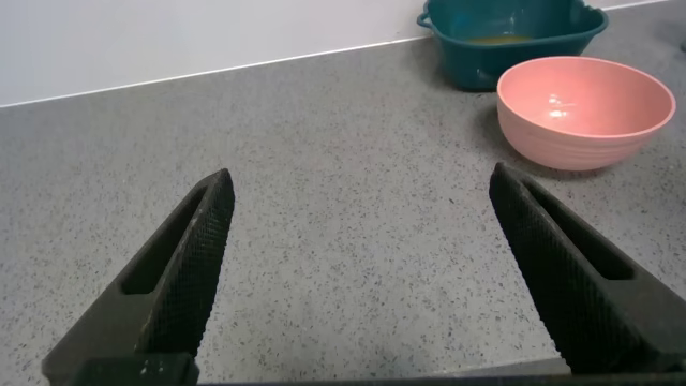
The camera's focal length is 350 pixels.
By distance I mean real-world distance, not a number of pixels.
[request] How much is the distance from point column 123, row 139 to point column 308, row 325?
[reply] approximately 41.9 centimetres
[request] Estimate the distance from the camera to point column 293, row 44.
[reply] approximately 61.7 centimetres
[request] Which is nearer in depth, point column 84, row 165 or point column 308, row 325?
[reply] point column 308, row 325
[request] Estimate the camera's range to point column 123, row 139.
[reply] approximately 51.1 centimetres
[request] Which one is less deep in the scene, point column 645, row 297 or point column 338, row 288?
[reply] point column 645, row 297
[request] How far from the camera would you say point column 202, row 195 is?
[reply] approximately 10.6 centimetres
